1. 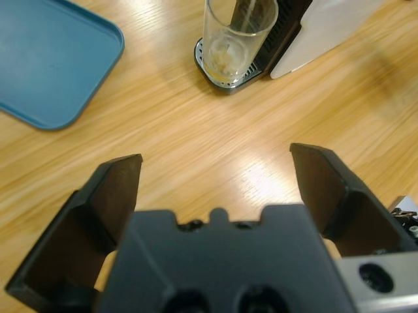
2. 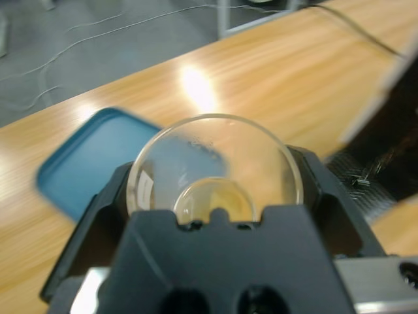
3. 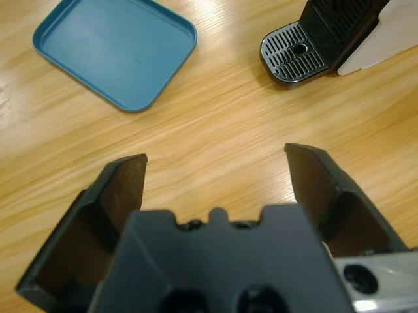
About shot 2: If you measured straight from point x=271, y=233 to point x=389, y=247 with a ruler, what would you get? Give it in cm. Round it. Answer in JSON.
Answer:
{"result_cm": 25}
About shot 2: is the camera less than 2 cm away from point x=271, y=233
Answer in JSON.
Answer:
{"result": false}
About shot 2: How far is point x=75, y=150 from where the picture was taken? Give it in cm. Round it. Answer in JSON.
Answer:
{"result_cm": 28}
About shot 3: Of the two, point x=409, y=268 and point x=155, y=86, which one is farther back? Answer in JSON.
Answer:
{"result": "point x=155, y=86"}
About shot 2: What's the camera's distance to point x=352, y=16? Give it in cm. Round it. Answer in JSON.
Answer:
{"result_cm": 42}
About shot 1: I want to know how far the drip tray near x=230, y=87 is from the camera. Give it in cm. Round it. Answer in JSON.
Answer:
{"result_cm": 26}
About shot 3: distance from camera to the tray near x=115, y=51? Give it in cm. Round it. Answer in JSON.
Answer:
{"result_cm": 30}
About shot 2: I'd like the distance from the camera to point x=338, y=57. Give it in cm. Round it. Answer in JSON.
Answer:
{"result_cm": 36}
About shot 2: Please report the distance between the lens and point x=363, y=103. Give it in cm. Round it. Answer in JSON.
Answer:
{"result_cm": 30}
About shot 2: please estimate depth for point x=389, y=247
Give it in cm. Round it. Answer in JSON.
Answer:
{"result_cm": 21}
